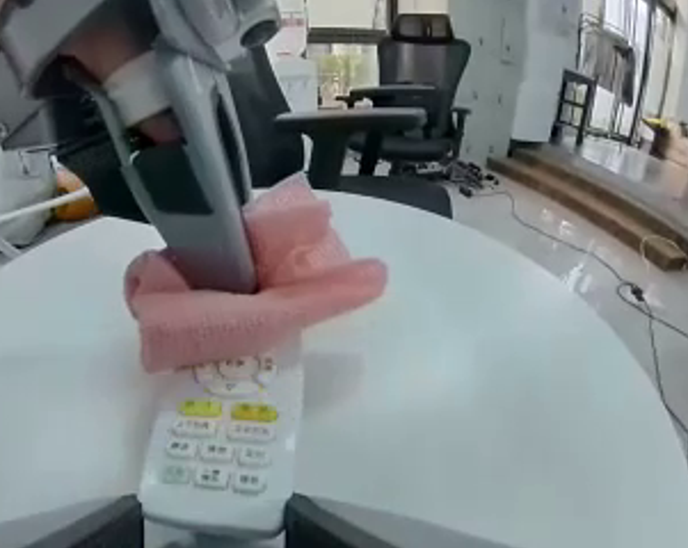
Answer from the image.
- Can you see a white remote control? True or false?
- true
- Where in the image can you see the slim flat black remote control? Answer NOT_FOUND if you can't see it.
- NOT_FOUND
- does point (499, 471) sit closer to the lens than point (357, 19) does
True or false?
- true
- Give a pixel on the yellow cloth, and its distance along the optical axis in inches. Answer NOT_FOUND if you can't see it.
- NOT_FOUND
